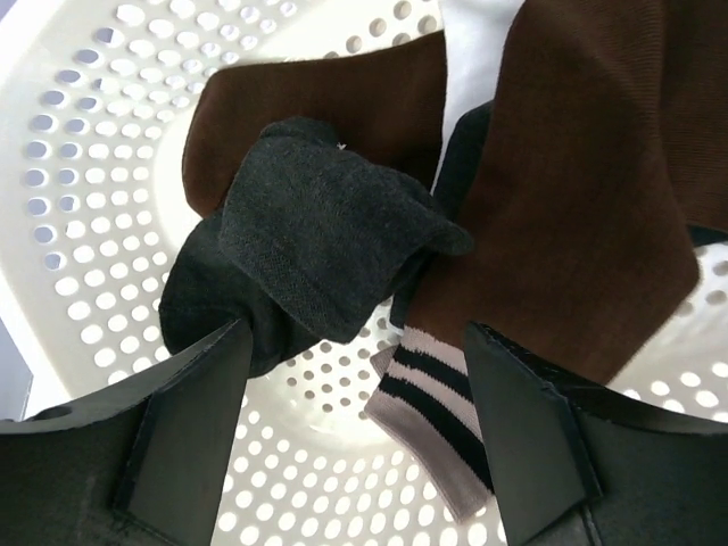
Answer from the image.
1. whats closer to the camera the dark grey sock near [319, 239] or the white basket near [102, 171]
dark grey sock
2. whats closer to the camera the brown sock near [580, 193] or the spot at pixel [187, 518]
spot at pixel [187, 518]
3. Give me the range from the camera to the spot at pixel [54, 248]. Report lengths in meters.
0.188
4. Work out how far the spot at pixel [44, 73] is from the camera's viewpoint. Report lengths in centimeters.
15.4
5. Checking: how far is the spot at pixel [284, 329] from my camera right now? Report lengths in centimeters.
22.1
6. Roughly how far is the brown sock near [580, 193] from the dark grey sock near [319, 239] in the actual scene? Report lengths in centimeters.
8.7
